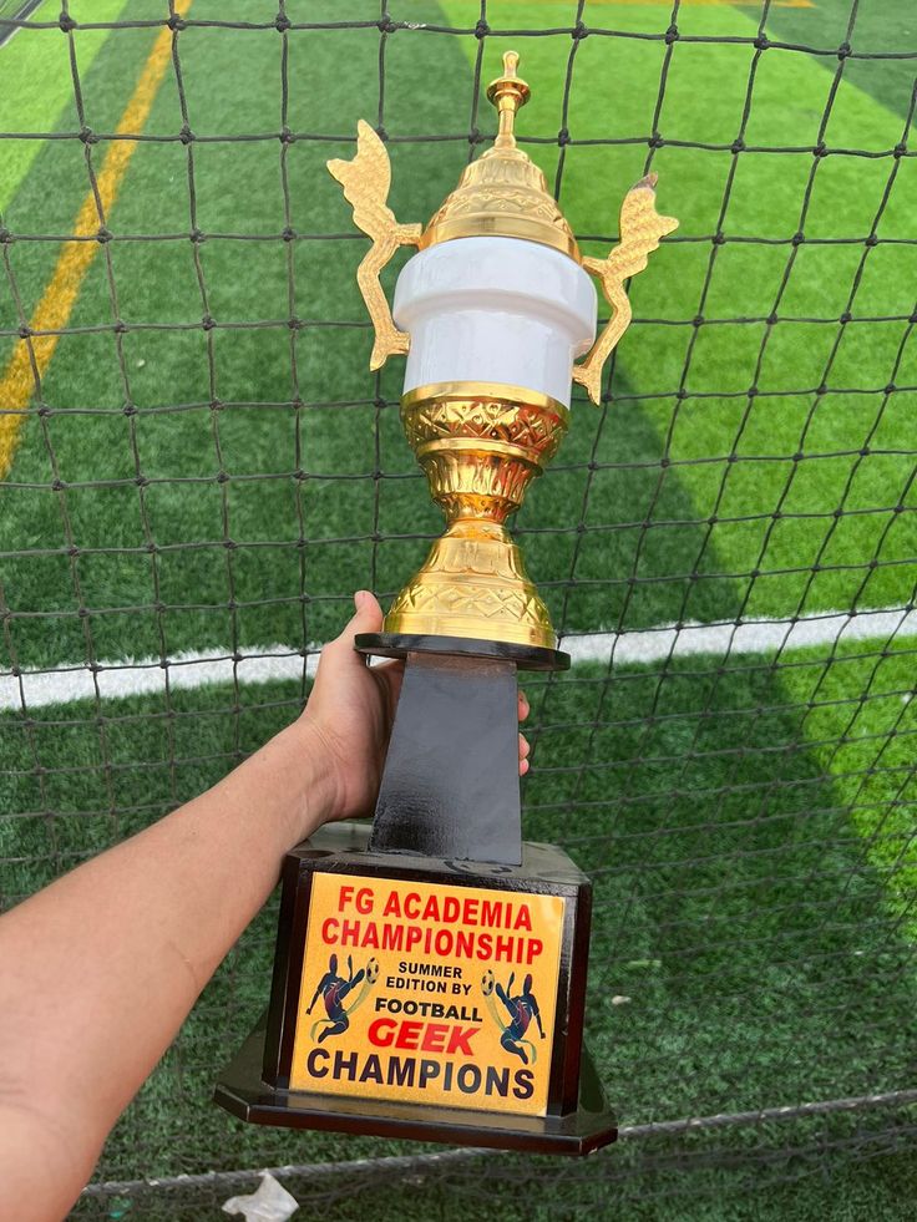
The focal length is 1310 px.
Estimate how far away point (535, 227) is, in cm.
68.9
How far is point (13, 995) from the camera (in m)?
0.578
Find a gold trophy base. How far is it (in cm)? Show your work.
Position in the image: (476, 510)
Opposite edges: (471, 637), (484, 383)
Span in pixels = sqrt((484 - 471)**2 + (637 - 383)**2) = 254 px
Physical span ~ 13.7 cm
Distance from the camera = focal length * physical span / span in pixels = 1310 * 13.7 / 254 = 70.7 cm
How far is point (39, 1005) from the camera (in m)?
0.578
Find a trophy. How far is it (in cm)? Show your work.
Position in the image: (447, 851)
Opposite edges: (418, 1135), (515, 59)
Span in pixels = sqrt((515 - 418)**2 + (1135 - 59)**2) = 1080 px
Physical span ~ 56.2 cm
Distance from the camera = focal length * physical span / span in pixels = 1310 * 56.2 / 1080 = 68.2 cm
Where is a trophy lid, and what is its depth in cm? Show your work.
Position in the image: (502, 186)
Opposite edges: (502, 236), (507, 51)
Span in pixels = sqrt((507 - 502)**2 + (236 - 51)**2) = 185 px
Physical span ~ 9.9 cm
Distance from the camera = focal length * physical span / span in pixels = 1310 * 9.9 / 185 = 70.1 cm
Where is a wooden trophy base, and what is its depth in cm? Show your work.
Position in the image: (432, 941)
Opposite edges: (414, 1135), (466, 642)
Span in pixels = sqrt((466 - 414)**2 + (1135 - 642)**2) = 496 px
Physical span ~ 25.0 cm
Distance from the camera = focal length * physical span / span in pixels = 1310 * 25.0 / 496 = 66.0 cm
